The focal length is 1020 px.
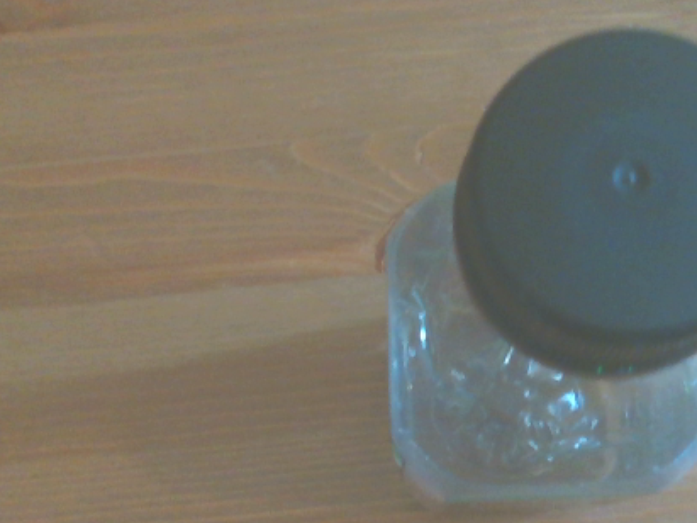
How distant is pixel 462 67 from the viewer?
336mm

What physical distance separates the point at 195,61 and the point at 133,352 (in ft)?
0.320

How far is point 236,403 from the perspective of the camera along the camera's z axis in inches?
12.36

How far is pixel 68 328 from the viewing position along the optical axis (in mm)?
324

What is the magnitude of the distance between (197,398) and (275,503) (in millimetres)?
40

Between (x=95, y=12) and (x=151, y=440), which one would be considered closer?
(x=151, y=440)

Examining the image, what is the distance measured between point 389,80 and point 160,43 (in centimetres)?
7.6

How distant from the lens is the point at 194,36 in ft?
1.136

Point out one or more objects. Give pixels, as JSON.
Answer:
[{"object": "bottle", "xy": [546, 398]}, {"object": "dark round cap", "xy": [624, 194]}]

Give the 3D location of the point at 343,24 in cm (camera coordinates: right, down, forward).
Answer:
(-0.1, -7.7, 34.3)

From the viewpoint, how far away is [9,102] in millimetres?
345

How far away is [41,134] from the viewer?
0.342m

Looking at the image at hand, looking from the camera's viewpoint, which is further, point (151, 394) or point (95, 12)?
point (95, 12)

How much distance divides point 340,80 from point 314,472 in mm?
126

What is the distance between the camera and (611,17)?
0.336 meters

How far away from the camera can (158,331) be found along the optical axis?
322mm

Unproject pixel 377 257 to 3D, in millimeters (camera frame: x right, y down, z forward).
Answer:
(9, -1, 322)
